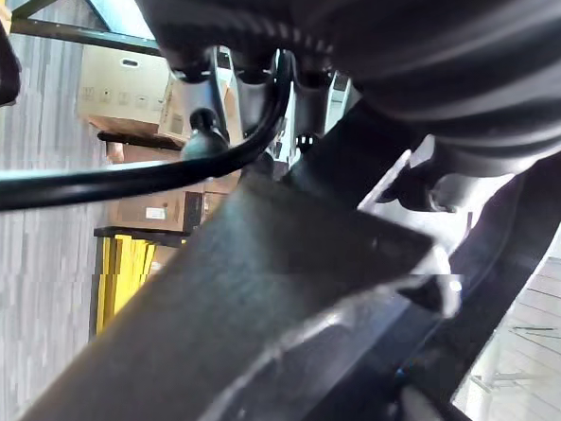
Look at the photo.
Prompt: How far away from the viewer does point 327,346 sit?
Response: About 0.102 meters.

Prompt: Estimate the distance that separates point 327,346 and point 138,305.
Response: About 0.065 meters.

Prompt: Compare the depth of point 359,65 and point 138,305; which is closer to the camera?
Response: Point 359,65.

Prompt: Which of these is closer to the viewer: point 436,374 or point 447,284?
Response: Point 447,284.

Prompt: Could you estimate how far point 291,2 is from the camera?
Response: About 0.063 meters.

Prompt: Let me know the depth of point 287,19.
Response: About 0.068 meters.

